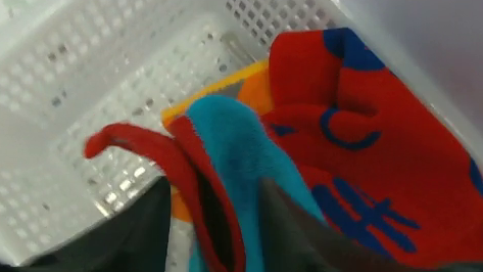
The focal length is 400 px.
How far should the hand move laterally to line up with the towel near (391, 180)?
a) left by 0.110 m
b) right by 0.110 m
b)
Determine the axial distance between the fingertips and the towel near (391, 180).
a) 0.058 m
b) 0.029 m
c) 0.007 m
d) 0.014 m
a)
